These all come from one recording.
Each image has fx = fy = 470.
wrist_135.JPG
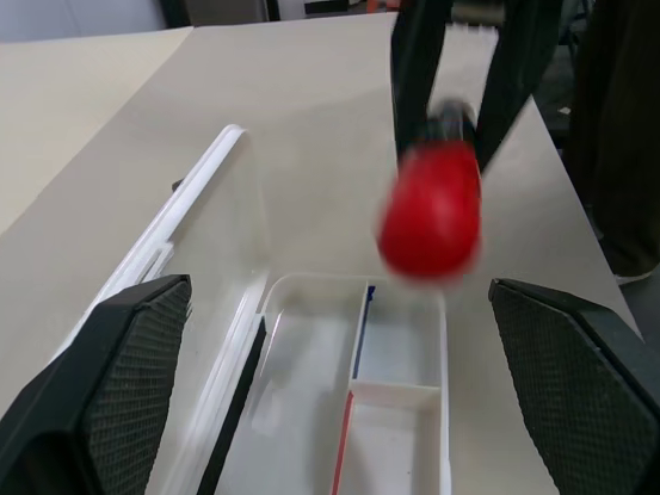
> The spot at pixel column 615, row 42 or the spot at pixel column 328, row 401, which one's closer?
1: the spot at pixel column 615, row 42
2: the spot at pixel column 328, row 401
2
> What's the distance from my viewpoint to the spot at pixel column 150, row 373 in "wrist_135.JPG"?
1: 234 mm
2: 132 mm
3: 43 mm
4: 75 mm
4
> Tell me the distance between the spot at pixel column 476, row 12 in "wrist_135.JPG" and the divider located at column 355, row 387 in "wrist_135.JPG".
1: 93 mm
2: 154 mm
2
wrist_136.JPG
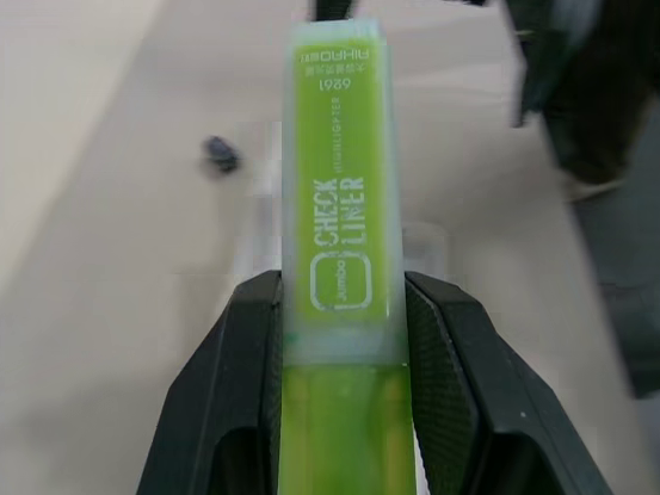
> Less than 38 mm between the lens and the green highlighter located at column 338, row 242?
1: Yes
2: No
2
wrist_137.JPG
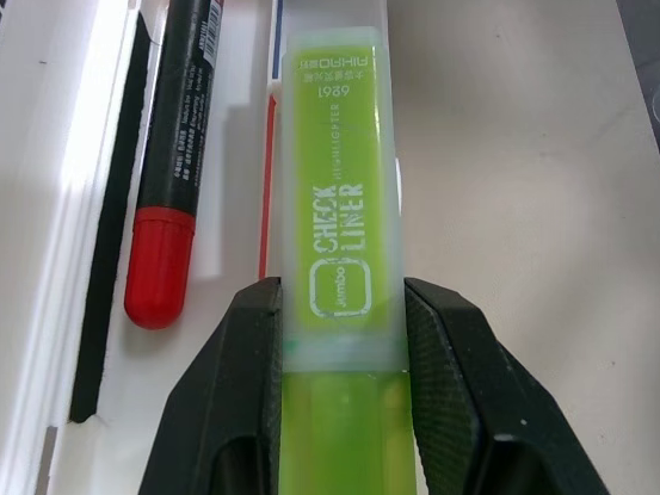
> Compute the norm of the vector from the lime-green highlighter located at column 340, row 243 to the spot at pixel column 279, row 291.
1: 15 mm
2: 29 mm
1
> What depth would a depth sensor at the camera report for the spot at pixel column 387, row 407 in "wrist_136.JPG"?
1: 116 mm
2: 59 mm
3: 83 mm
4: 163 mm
3
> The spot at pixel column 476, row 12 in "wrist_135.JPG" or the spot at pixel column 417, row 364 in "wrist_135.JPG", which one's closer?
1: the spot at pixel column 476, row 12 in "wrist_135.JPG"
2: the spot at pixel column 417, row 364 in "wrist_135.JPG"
1
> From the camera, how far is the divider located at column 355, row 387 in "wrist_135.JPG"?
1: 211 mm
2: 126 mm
1
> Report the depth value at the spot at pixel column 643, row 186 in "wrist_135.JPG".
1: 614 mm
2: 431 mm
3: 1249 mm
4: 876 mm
4
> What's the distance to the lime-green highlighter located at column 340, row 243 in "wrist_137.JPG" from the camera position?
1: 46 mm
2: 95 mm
2
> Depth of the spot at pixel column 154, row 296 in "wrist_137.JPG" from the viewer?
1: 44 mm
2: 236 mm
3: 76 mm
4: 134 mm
4
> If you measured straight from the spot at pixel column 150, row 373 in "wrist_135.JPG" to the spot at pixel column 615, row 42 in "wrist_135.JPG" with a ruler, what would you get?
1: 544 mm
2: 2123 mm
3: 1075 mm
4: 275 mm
3
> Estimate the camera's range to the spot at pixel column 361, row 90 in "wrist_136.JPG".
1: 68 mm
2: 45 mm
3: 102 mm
3
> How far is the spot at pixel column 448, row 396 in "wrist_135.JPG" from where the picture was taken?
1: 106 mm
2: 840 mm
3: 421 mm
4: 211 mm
4
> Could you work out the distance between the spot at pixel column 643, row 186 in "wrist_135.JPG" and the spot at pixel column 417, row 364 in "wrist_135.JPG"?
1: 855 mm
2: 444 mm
1
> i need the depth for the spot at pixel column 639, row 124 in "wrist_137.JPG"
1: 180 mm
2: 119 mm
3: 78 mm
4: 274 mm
1
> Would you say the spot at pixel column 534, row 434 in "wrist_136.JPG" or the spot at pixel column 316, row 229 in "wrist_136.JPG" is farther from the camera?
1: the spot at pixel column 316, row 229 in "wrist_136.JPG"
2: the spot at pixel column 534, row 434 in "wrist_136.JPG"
1
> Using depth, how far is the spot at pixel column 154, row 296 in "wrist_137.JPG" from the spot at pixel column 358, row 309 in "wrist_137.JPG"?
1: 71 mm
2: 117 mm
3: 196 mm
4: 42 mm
1
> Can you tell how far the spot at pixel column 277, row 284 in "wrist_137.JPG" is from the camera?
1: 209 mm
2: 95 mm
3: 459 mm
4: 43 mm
2
